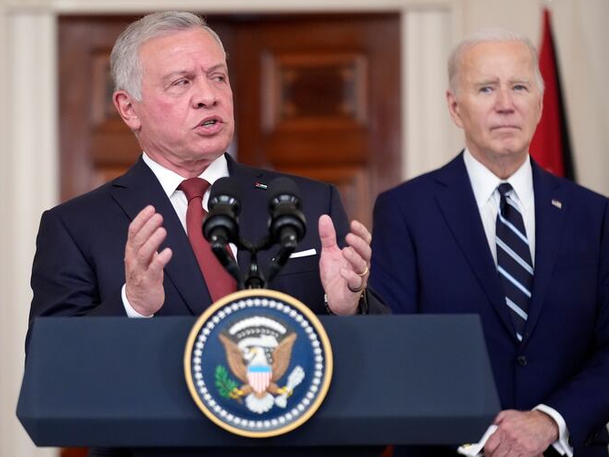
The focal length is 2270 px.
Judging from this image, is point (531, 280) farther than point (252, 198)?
Yes

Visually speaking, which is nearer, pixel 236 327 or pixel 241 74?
pixel 236 327

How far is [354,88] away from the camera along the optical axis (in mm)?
11586

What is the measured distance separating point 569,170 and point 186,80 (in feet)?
15.7

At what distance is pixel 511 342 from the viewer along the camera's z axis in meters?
5.96

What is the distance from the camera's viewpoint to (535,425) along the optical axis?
18.4ft

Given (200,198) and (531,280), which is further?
(531,280)

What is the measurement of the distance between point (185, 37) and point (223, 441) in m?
1.77

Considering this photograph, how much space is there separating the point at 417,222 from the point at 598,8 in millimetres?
4366

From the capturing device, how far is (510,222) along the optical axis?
20.3 ft

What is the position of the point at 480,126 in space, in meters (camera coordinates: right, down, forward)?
(0.49, -0.28, 6.29)

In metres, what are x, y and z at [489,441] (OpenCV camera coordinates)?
(0.45, 0.52, 5.55)

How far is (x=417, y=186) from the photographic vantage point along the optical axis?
21.2 feet

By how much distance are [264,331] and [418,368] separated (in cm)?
27

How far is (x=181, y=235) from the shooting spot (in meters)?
4.77

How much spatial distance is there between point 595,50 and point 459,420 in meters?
6.99

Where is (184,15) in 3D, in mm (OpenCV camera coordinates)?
(-278, -495, 5267)

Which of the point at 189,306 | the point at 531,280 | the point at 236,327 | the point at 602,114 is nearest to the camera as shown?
the point at 236,327

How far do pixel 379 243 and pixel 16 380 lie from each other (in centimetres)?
503

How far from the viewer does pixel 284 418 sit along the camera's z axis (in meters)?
3.54

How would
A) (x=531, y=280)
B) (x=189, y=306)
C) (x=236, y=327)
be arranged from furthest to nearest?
(x=531, y=280) → (x=189, y=306) → (x=236, y=327)

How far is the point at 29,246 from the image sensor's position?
11230 millimetres

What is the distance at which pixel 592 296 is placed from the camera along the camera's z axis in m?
6.11
